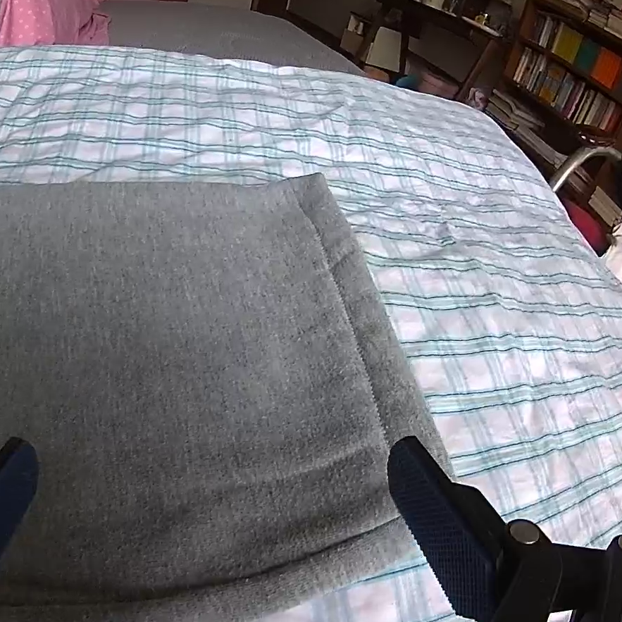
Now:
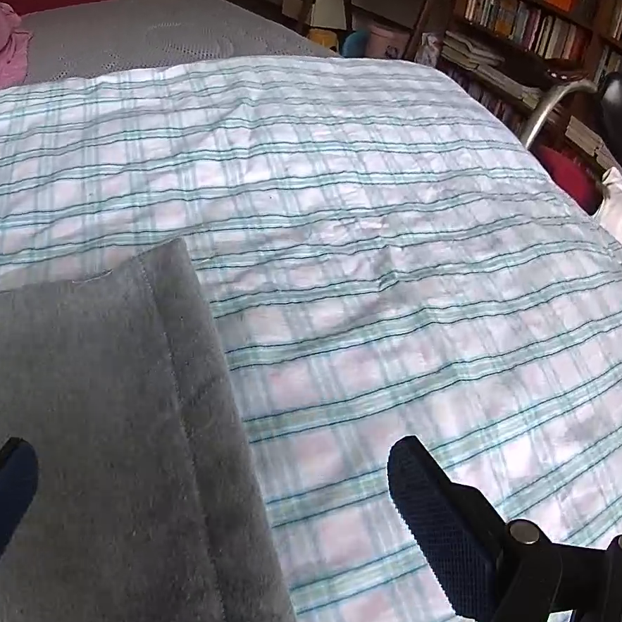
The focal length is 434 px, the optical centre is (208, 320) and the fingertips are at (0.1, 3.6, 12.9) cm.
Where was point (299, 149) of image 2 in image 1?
[384, 147]
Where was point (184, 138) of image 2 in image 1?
[300, 119]
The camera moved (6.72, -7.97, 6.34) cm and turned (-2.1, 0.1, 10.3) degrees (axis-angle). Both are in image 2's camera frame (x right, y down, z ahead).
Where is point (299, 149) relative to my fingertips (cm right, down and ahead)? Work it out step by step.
Match in image 1: (384, 147)
Lens distortion: too large to triangulate
Depth ≈ 30.0 cm
Right of the camera ≈ 6.8 cm
Down from the camera ≈ -12.7 cm
Offset = (right, down, depth) − fingertips = (6.8, -12.7, 30.0) − (0.1, 3.6, 12.9) = (6.7, -16.3, 17.1) cm
Would the fingertips close on that exact spot? no
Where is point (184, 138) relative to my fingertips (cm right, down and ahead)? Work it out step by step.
Match in image 1: (300, 119)
Lens distortion: too large to triangulate
Depth ≈ 30.2 cm
Right of the camera ≈ -1.8 cm
Down from the camera ≈ -13.5 cm
Offset = (right, down, depth) − fingertips = (-1.8, -13.5, 30.2) − (0.1, 3.6, 12.9) = (-1.9, -17.1, 17.3) cm
Would the fingertips close on that exact spot? no
